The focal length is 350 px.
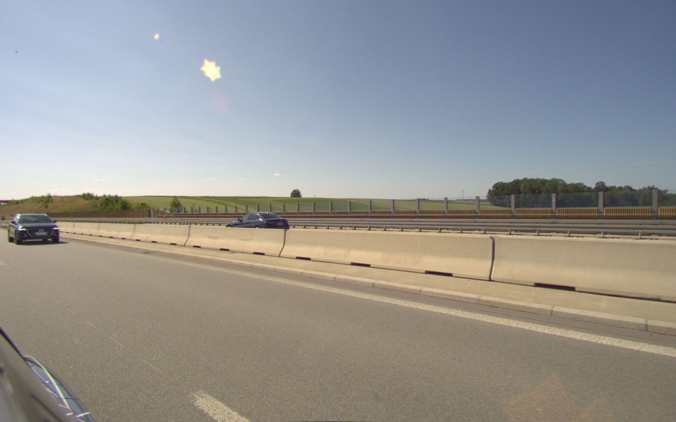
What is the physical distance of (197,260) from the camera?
11672 mm

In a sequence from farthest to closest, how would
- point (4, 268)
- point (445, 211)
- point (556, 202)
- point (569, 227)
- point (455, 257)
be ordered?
point (445, 211), point (556, 202), point (569, 227), point (4, 268), point (455, 257)

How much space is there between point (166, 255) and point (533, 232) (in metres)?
17.2

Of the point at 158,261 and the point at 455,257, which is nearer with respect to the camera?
the point at 455,257

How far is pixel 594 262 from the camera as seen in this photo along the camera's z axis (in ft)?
18.4

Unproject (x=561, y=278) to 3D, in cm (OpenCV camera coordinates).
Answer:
(380, 112, 585)

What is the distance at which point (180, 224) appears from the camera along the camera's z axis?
4651 cm

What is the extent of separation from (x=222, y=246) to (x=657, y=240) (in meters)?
18.9

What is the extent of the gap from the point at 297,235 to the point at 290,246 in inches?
15.8

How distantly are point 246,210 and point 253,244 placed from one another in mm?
26422

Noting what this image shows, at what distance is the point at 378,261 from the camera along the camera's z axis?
8235 millimetres

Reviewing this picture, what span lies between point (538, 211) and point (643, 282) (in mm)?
15524

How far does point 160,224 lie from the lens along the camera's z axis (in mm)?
47481

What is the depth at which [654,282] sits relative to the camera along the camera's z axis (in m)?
5.12

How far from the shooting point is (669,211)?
15.7m

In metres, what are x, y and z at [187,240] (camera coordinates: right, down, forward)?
(-6.03, 1.25, 14.54)

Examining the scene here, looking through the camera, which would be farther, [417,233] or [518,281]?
[417,233]

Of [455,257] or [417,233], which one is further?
[417,233]

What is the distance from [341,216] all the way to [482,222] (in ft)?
36.2

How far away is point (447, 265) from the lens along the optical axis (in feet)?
23.5

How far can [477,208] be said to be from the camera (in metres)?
21.2

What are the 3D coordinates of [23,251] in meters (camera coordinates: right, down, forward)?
(-14.66, 1.94, 16.64)

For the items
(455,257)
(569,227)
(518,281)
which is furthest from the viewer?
(569,227)
